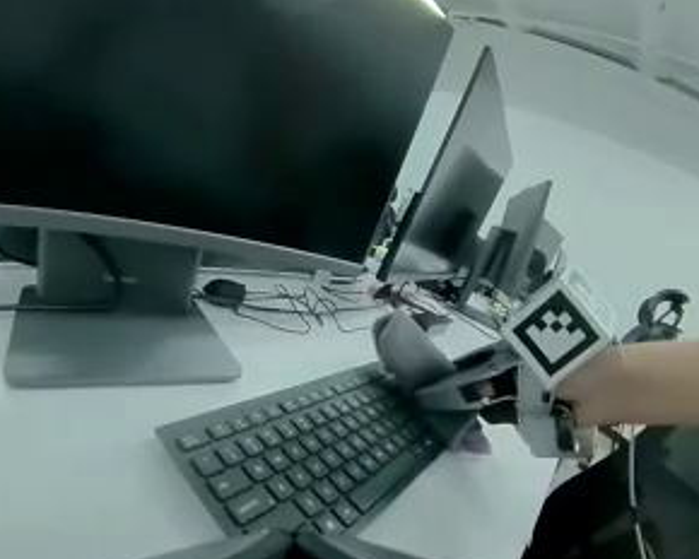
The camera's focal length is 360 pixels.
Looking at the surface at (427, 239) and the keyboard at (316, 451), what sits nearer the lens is the keyboard at (316, 451).
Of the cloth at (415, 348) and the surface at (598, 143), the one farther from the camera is the surface at (598, 143).
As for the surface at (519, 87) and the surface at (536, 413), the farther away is the surface at (519, 87).
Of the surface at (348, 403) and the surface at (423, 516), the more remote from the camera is the surface at (348, 403).
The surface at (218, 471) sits 0.193 meters from the camera.
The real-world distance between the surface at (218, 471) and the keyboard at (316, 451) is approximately 0.084 meters.
